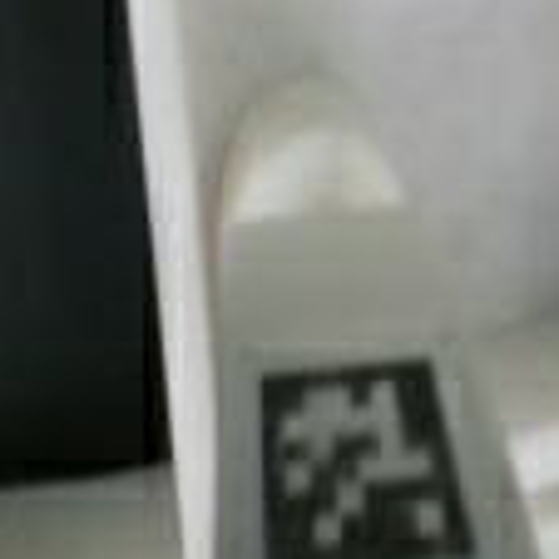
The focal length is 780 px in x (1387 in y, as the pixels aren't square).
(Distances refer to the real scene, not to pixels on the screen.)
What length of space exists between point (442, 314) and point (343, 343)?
13 millimetres

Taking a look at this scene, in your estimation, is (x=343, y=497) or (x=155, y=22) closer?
(x=343, y=497)

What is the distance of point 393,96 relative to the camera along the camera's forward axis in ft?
0.481

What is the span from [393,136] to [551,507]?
4.7cm

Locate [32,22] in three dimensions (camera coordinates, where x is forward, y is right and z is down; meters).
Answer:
(0.139, -0.043, -0.025)

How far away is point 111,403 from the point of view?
0.501 feet

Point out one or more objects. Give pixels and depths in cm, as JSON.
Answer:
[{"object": "round socket bump", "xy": [309, 165], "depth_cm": 11.9}]

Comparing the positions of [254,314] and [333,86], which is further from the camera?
[333,86]

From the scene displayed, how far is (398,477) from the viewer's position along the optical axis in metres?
0.078

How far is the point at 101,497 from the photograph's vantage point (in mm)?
150

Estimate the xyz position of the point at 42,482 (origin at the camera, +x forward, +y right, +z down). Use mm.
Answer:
(154, -46, 22)

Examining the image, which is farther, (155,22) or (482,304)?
(482,304)

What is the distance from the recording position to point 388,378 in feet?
0.283

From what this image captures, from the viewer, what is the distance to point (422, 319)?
93mm

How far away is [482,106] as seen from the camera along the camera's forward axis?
0.489ft

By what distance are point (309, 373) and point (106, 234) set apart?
70 mm

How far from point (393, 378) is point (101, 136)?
7.5 centimetres

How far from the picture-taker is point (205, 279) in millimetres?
125
